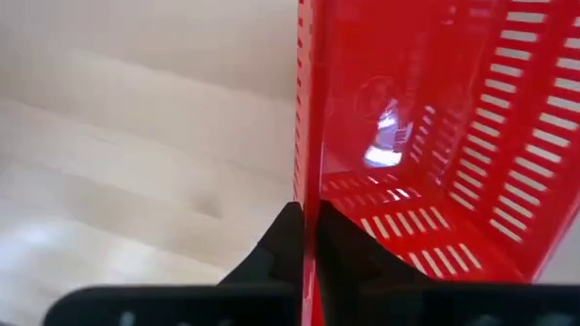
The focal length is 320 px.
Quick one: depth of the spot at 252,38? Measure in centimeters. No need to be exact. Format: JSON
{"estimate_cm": 19}
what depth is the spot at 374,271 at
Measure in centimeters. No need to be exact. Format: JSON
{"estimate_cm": 6}
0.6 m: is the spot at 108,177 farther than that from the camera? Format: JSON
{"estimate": false}
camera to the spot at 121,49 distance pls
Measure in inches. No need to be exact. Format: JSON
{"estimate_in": 8}
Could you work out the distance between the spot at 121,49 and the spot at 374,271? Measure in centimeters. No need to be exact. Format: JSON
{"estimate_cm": 21}
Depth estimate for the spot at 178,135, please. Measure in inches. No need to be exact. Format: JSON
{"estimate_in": 9}
